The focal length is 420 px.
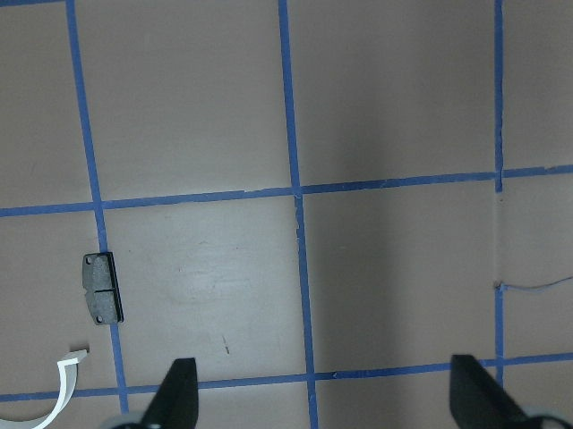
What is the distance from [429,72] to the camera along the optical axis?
47.8cm

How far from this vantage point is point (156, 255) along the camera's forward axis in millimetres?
504

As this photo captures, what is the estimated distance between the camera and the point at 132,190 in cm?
49.3

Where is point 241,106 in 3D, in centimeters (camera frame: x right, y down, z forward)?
(-5.5, -12.7, 48.1)

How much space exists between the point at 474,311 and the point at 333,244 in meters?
0.196

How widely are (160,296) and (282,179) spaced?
20.8 cm

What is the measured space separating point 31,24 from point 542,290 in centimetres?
68.2

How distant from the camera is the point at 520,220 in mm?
503

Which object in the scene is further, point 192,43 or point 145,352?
point 145,352

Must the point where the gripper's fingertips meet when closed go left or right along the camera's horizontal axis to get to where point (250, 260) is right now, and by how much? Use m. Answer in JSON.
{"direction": "left", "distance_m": 0.059}

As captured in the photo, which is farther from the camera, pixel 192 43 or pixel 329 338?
pixel 329 338

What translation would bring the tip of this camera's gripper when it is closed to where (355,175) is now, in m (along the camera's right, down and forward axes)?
(0.067, -0.106, 0.333)

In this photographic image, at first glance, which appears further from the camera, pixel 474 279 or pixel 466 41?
pixel 474 279

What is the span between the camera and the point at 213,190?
49.4 centimetres

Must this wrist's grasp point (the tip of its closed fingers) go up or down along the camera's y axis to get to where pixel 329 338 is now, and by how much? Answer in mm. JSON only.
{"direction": "down", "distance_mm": 96}

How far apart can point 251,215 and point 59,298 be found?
10.15 inches

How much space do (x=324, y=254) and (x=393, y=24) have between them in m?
0.277

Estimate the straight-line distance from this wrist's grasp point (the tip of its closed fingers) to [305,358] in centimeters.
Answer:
38.4

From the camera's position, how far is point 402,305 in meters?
0.516

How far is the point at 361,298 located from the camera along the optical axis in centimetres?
51.4

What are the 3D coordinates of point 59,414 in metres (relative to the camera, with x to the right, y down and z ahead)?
(-0.294, 0.254, 0.530)

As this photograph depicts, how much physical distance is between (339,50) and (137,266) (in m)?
0.350

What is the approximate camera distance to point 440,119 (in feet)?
1.594

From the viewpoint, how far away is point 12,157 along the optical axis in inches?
19.14

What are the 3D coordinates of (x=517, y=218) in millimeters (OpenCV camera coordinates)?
(276, 3, 503)
